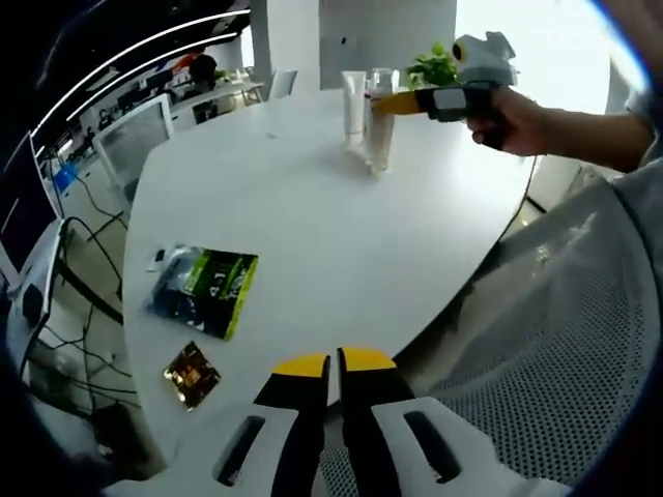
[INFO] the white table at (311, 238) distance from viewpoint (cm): 29.4
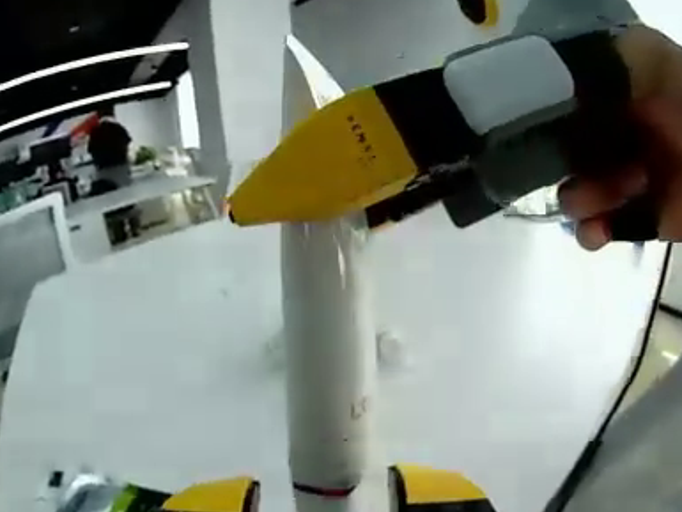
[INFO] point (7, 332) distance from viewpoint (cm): 83.3
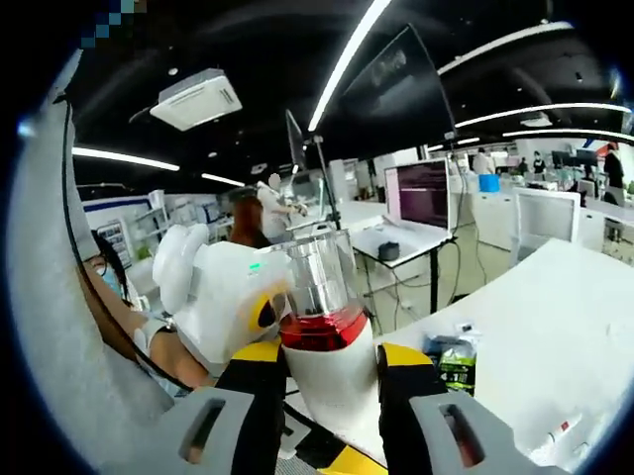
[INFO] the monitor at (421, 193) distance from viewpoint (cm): 64.1
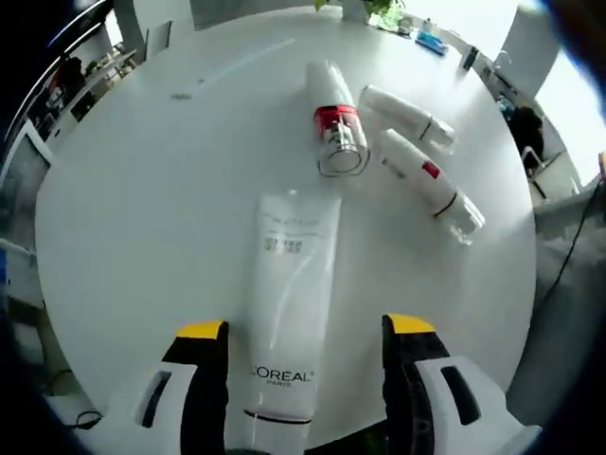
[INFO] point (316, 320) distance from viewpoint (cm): 11.8
